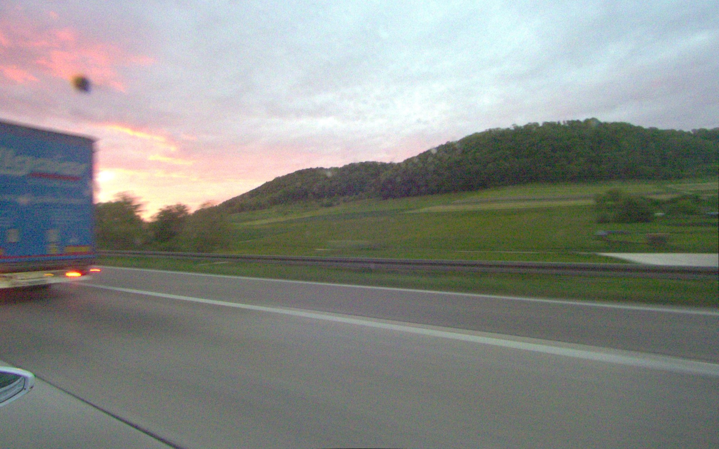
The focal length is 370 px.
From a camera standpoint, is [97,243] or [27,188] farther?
[97,243]

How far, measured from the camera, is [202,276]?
1321cm

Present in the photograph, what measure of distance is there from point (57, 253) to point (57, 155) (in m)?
2.09

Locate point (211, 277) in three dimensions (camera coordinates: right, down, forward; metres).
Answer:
(-5.24, 1.56, 12.96)

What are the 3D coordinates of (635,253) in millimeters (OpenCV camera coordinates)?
(45343, 3518, 60474)

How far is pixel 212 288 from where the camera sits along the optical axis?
10198 mm

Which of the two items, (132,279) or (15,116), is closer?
(15,116)

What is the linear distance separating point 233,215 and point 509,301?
217 ft

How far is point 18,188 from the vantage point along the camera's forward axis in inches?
298

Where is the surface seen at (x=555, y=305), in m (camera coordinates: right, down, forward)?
(4.07, 1.48, 7.64)

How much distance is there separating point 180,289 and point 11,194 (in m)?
4.55

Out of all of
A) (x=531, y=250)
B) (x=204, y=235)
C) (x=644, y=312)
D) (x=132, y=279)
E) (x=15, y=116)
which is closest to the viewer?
(x=644, y=312)

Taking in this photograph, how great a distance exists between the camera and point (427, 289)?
10.1 metres

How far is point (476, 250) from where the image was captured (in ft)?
253

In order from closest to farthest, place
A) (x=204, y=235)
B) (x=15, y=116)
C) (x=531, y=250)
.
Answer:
(x=15, y=116) < (x=204, y=235) < (x=531, y=250)

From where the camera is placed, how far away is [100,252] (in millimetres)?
8896

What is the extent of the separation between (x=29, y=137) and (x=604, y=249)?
249 feet

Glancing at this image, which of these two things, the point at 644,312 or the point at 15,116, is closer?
the point at 644,312

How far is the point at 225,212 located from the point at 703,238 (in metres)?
88.4

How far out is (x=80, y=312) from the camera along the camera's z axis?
7077mm

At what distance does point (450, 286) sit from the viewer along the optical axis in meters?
10.1

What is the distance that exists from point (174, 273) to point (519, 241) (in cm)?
7755

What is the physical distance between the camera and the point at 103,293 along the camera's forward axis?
30.9 feet
